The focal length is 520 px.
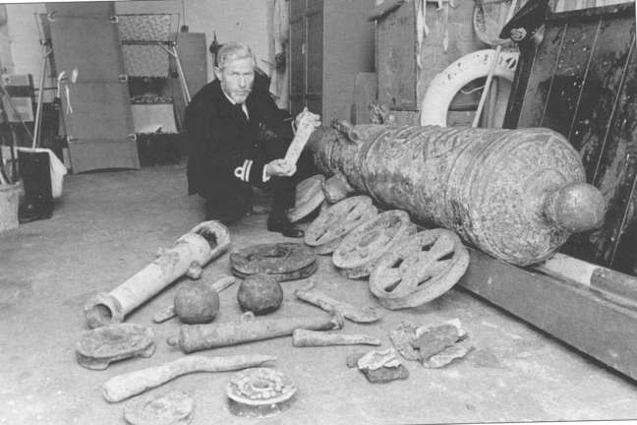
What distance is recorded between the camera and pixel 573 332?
6.26 ft

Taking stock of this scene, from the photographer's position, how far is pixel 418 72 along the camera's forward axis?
4230 mm

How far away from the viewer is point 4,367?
6.08ft

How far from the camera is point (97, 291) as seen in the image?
8.42 ft

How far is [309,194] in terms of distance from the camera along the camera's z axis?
12.7 feet

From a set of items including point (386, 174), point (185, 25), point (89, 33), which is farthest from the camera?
point (185, 25)

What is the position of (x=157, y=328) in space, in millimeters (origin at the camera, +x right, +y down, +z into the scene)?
(-674, 484, 2188)

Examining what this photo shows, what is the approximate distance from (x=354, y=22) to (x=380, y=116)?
198 cm

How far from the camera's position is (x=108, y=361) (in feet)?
6.04

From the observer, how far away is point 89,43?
19.9 feet

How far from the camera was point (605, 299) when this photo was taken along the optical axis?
72.6 inches

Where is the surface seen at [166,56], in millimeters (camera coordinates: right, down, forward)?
(-1953, -2003, 6707)

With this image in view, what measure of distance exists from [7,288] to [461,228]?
224cm

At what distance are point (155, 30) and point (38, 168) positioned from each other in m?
3.27

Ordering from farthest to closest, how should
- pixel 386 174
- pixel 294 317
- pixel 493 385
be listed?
pixel 386 174 > pixel 294 317 > pixel 493 385

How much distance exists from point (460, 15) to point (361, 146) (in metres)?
1.67

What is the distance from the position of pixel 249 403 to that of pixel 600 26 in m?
2.68

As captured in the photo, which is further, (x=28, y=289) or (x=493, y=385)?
(x=28, y=289)

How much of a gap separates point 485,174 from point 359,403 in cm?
112

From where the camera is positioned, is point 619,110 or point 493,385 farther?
point 619,110

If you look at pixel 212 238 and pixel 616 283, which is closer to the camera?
pixel 616 283

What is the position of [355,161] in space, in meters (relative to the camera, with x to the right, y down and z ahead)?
(0.24, -0.33, 3.42)

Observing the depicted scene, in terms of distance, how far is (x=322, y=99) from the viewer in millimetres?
5613
